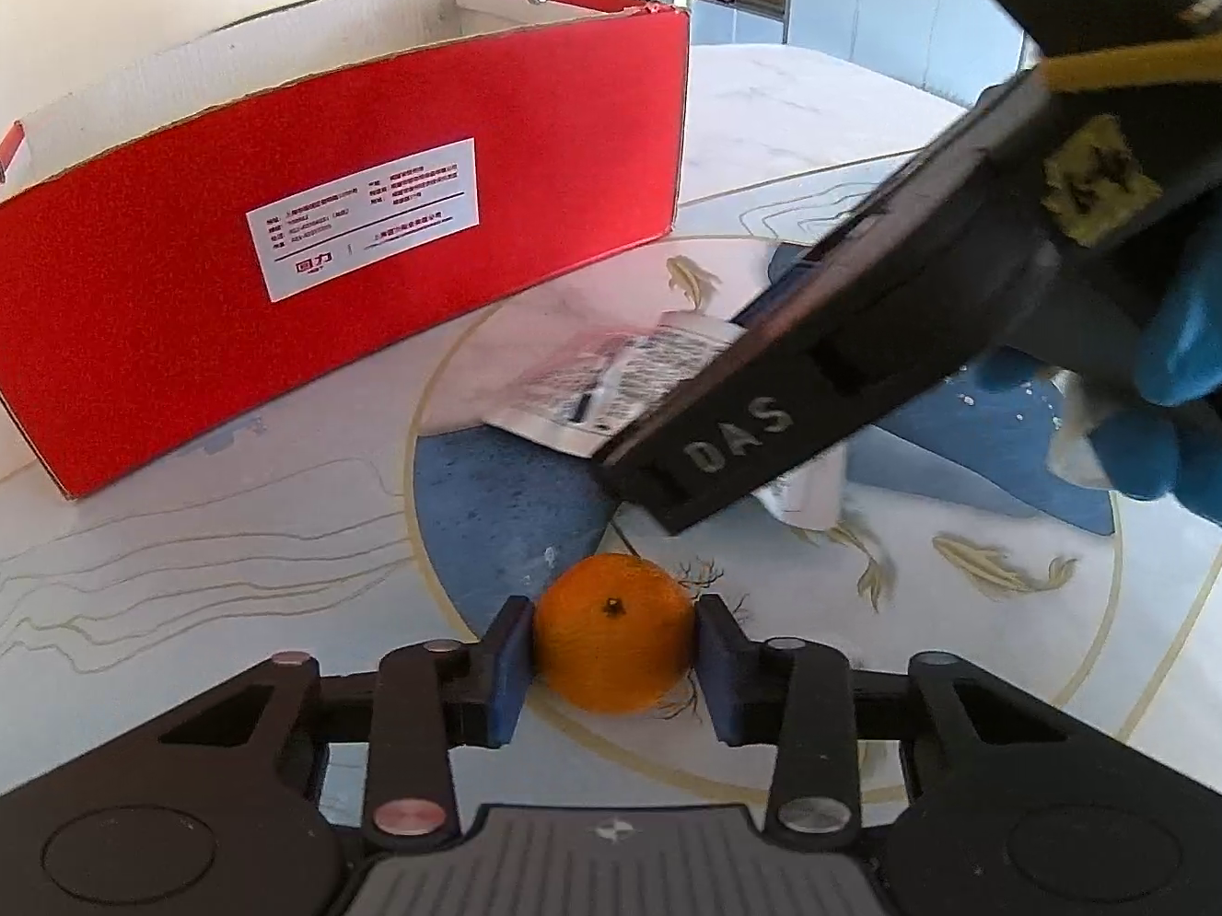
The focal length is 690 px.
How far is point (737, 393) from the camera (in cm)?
9.9
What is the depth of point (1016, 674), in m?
0.158
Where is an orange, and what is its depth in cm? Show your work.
Position in the image: (611, 631)
Edge pixels: (614, 552), (614, 715)
Apparent span = 715 - 552 = 163 px
True span: about 3.4 cm
Depth = focal length * true span / apparent span = 690 * 3.4 / 163 = 14.4 cm
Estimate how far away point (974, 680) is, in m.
0.082
